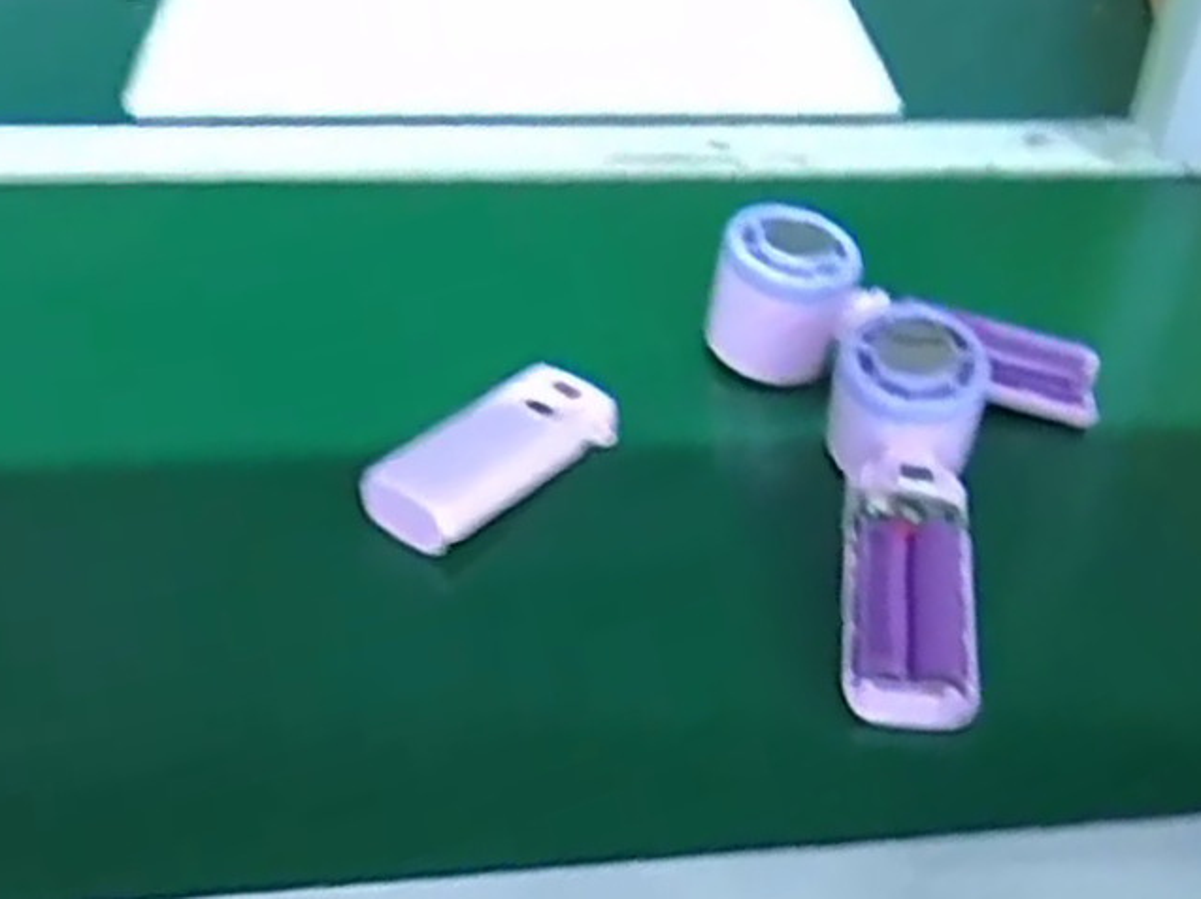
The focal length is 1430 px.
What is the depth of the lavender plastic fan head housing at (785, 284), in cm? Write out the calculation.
Endpoints: (709, 296), (888, 298)
Real size ~ 7.6 cm
Size in pixels = sqrt((888 - 709)**2 + (298 - 296)**2) = 179 px
Depth = focal length * real size / size in pixels = 1430 * 7.6 / 179 = 60.7 cm
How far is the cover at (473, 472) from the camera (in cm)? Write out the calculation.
Endpoints: (378, 526), (597, 386)
Real size ~ 9.9 cm
Size in pixels = sqrt((597 - 378)**2 + (526 - 386)**2) = 260 px
Depth = focal length * real size / size in pixels = 1430 * 9.9 / 260 = 54.5 cm
